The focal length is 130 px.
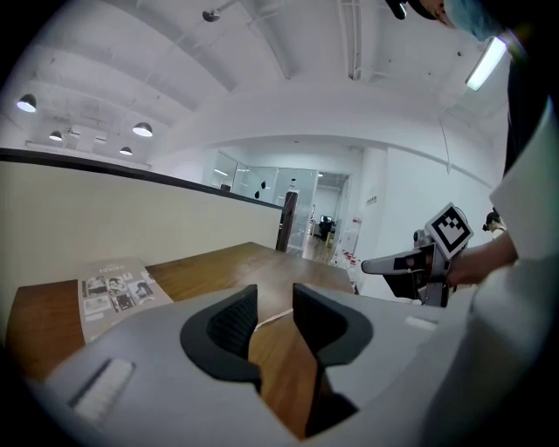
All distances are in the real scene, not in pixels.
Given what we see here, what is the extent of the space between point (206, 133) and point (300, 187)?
285.9 cm

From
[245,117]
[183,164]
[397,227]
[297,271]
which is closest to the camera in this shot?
[297,271]

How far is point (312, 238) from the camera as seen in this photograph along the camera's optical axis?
418.9cm

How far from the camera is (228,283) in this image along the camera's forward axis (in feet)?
1.169

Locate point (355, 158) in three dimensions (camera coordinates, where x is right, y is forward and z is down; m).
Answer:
(2.157, 3.073, -1.715)

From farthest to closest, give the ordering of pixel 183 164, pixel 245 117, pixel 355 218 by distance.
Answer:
pixel 183 164 → pixel 355 218 → pixel 245 117

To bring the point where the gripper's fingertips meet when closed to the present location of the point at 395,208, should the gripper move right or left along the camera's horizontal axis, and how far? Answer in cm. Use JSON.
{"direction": "right", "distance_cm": 151.4}

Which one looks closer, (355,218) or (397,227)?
(397,227)

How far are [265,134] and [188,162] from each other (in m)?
2.316

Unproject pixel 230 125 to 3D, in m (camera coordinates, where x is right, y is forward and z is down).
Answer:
(-0.980, 2.343, -2.037)

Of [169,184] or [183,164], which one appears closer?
[169,184]

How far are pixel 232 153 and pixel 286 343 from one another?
14.319ft

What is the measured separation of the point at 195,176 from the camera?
2903 mm

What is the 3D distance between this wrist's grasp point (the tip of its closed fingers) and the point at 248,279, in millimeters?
335

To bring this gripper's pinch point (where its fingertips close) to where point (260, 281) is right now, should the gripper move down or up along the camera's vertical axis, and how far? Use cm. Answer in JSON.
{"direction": "down", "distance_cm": 14.5}

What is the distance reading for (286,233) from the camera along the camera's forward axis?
1918mm

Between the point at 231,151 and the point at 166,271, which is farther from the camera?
the point at 231,151

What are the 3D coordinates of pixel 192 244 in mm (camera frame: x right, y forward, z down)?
(-322, 453, 91)

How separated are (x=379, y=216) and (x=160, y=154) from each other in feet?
20.090

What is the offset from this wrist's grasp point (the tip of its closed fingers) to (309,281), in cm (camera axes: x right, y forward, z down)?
(11.6, 35.0, 17.3)

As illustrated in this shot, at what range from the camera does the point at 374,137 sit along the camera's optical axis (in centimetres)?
140.8

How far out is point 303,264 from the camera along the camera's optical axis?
2.039 feet

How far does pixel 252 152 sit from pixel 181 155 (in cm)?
219.9

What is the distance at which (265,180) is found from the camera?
4.004m

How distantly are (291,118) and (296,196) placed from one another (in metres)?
1.354

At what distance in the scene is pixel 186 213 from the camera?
0.409 metres

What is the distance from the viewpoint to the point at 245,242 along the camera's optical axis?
2.667ft
